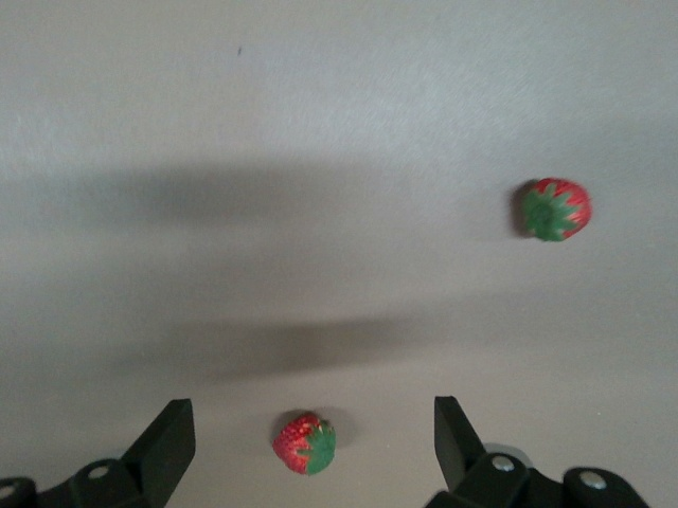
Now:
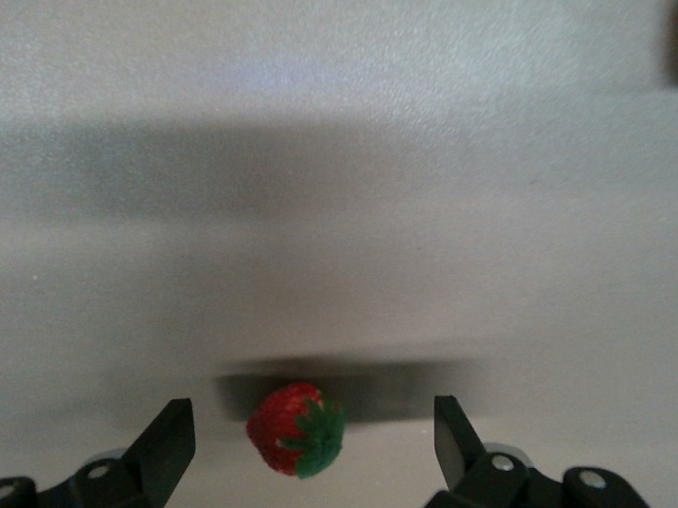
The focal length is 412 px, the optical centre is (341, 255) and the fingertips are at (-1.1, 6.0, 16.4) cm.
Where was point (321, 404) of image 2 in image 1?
[322, 429]
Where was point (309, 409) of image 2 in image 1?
[314, 432]
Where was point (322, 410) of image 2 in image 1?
[323, 433]
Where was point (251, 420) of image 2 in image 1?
[279, 440]
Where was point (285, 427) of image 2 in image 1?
[298, 443]
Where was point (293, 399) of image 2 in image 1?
[303, 426]
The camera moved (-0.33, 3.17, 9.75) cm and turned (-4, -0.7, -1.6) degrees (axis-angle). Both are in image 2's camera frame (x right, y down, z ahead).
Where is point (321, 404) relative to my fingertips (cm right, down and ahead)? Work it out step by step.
In image 1: (322, 429)
Lens distortion: small
With the camera's turn undone = (322, 429) rotated by (4, 0.7, 1.6) degrees = (323, 395)
Shift in y = 395 − 404 = -9 px, too small to triangulate
Depth by eye ≈ 14.7 cm
Right of the camera = (x − centre x) × depth / focal length = (321 − 341) × 14.7 / 412 = -0.7 cm
Down from the camera = (y − centre y) × depth / focal length = (404 − 255) × 14.7 / 412 = 5.3 cm
From the fingertips = (right, down, depth) − fingertips = (-0.7, 5.3, 14.7) − (-1.1, 6.0, 16.4) = (0.4, -0.7, -1.7) cm
Between the fingers? yes
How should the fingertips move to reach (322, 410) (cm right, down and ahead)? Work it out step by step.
In image 1: (323, 433)
Lens distortion: small, but the shift is too small to rely on once the turn is undone
Depth by eye ≈ 14.6 cm
Right of the camera = (x − centre x) × depth / focal length = (322 − 341) × 14.6 / 412 = -0.7 cm
Down from the camera = (y − centre y) × depth / focal length = (410 − 255) × 14.6 / 412 = 5.5 cm
From the fingertips = (right, down, depth) − fingertips = (-0.7, 5.5, 14.6) − (-1.1, 6.0, 16.4) = (0.4, -0.5, -1.8) cm
Between the fingers? yes
